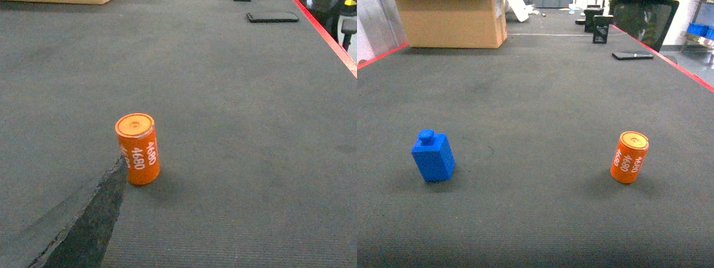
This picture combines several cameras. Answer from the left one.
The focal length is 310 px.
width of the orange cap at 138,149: 4.1 centimetres
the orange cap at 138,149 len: 9.1 centimetres
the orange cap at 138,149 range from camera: 35.1 centimetres
